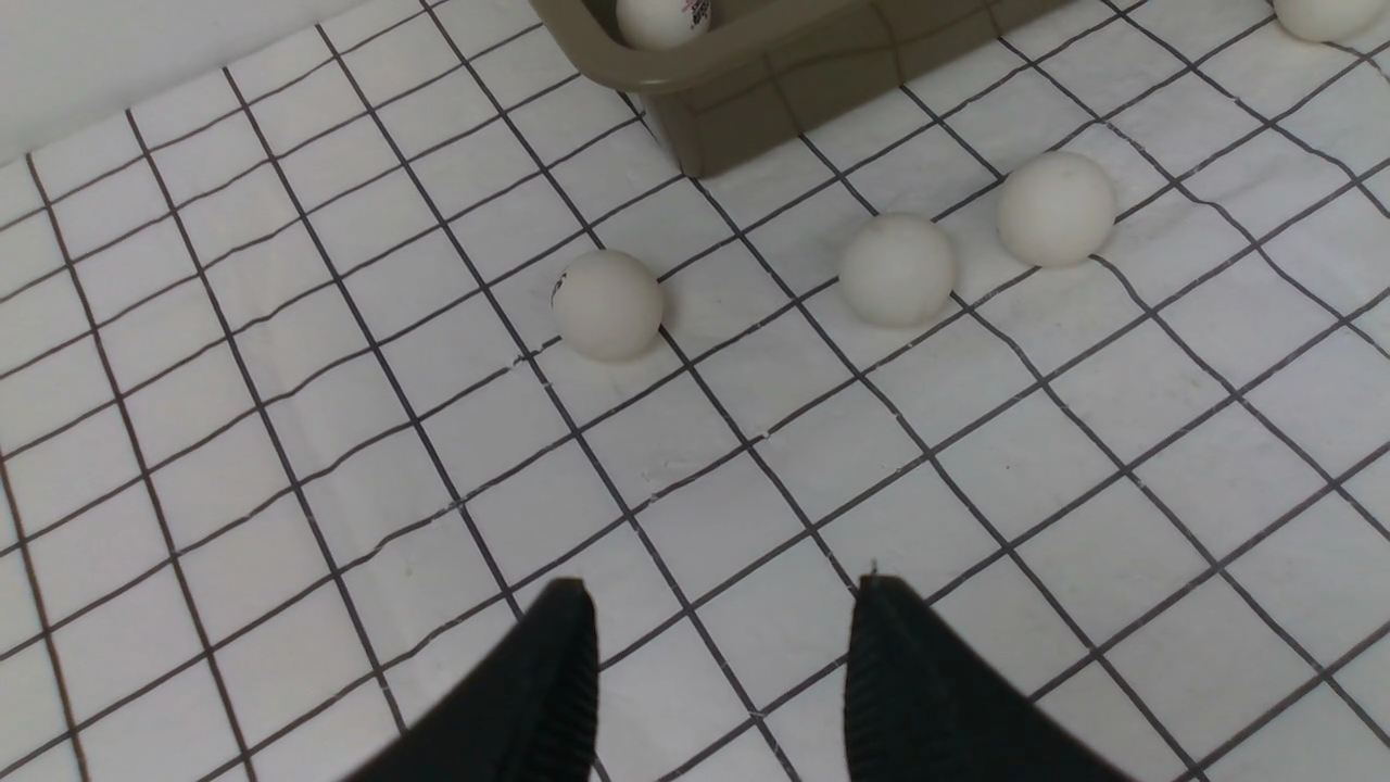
The ball at pixel (1059, 207): how wide? In centimeters, please.
3.9 cm
Depth reading at the ball at pixel (1059, 207)? In centimeters, please.
33.9 cm
